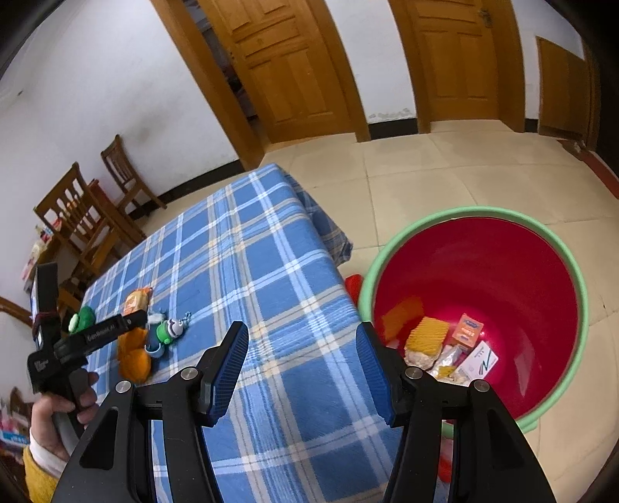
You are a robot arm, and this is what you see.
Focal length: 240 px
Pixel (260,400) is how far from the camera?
15.3 cm
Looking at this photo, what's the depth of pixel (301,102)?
152.4 cm
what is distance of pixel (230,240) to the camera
28.5 cm
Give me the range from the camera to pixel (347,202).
112.0 cm
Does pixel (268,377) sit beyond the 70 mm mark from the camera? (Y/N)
Y
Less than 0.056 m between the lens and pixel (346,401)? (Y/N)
N
